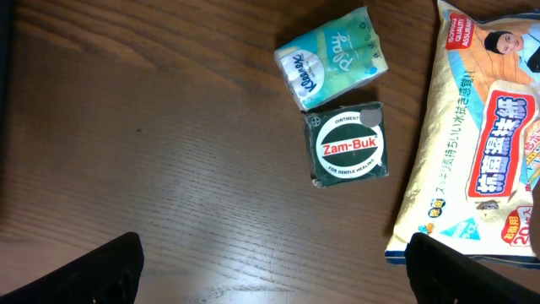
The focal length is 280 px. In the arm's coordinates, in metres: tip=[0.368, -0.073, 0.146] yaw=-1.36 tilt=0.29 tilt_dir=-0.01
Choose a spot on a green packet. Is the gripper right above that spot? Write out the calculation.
Green packet: pixel (331, 60)
Going straight down, the gripper lands at: (260, 159)
Offset right in the image ≈ 0.051 m
Offset up in the image ≈ 0.082 m
Image right, in the arm's axes = (cos(yaw), sin(yaw)) = (cos(-1.36), sin(-1.36)) = (0.209, -0.978)
Image up, in the arm's axes = (-sin(yaw), cos(yaw)) = (0.978, 0.209)
Move = offset right * image right + offset up * image up = 0.051 * (0.209, -0.978) + 0.082 * (0.978, 0.209) = (0.091, -0.033) m
Goal = tip + move = (0.368, -0.073) + (0.091, -0.033) = (0.459, -0.106) m
Distance to move = sqrt(0.091^2 + (-0.033)^2) = 0.097 m
Lined up (within 0.02 m)? 0.097 >= 0.02, so no
